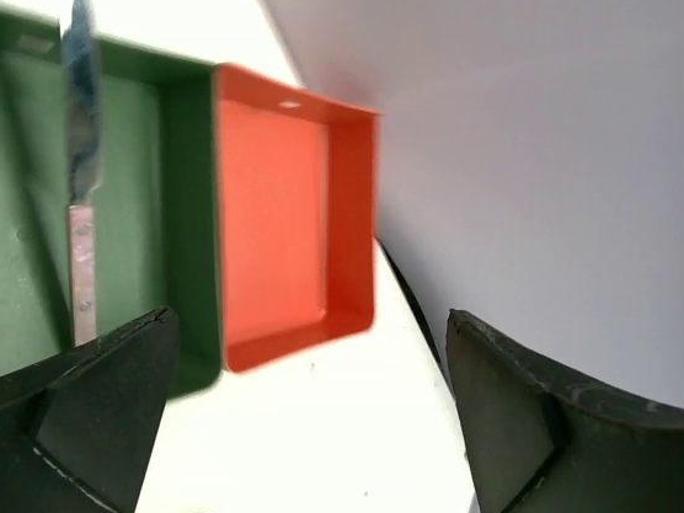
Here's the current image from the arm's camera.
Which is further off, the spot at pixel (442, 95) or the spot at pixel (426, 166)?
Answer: the spot at pixel (426, 166)
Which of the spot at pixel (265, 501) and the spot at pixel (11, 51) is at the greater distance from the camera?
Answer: the spot at pixel (265, 501)
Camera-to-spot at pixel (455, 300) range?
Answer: about 62.3 cm
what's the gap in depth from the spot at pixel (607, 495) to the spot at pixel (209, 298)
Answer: about 24.0 cm
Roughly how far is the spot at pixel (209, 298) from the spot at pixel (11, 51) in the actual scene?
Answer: about 16.9 cm
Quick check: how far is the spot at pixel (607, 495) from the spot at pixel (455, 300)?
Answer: about 57.1 cm
